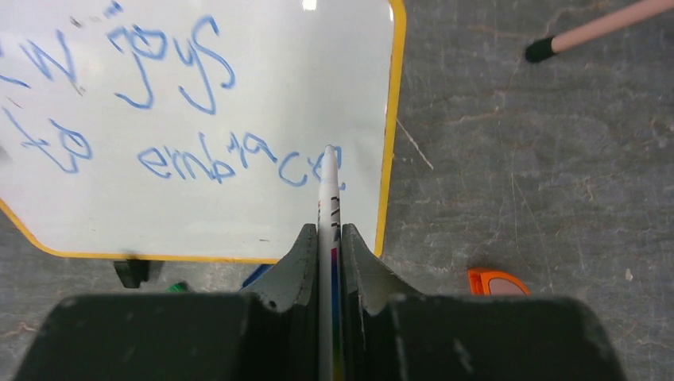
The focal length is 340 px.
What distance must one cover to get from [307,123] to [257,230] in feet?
0.348

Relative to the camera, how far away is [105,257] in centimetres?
30.1

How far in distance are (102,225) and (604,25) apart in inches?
17.07

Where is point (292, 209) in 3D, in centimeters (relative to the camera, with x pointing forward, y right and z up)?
(25.5, -3.2, -1.3)

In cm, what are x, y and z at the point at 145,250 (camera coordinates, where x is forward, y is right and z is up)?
(29.3, -16.3, -5.0)

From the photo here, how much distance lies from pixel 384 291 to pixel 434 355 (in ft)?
0.158

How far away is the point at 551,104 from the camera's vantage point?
32.9 cm

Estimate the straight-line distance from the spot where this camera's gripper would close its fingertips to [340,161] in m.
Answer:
0.084

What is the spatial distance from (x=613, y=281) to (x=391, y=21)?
311mm

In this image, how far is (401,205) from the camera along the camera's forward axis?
0.320 metres

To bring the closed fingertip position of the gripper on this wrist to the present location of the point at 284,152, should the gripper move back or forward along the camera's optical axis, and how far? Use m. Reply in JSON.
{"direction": "forward", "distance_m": 0.072}

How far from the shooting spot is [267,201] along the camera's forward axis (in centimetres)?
25.0

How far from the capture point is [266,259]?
0.954 feet

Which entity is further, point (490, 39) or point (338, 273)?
point (490, 39)

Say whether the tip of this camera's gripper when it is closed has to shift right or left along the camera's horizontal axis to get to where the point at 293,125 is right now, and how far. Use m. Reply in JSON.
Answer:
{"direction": "left", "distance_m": 0.024}

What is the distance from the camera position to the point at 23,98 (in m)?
0.204

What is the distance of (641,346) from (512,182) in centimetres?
17.9

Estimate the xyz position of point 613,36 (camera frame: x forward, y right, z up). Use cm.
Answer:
(33.7, 27.5, 15.4)

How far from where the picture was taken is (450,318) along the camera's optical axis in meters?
0.033

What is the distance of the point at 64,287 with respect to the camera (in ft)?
1.042

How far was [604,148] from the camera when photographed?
323mm

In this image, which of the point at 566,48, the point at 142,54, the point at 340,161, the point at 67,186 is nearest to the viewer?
the point at 142,54

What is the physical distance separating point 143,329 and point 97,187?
0.874 feet

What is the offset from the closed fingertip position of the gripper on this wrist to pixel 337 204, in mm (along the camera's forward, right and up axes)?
(5, 2, 11)

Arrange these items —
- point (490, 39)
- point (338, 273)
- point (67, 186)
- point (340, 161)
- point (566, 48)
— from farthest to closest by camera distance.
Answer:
point (490, 39), point (566, 48), point (67, 186), point (340, 161), point (338, 273)

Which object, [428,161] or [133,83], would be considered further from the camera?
[428,161]

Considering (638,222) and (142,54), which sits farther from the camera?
(638,222)
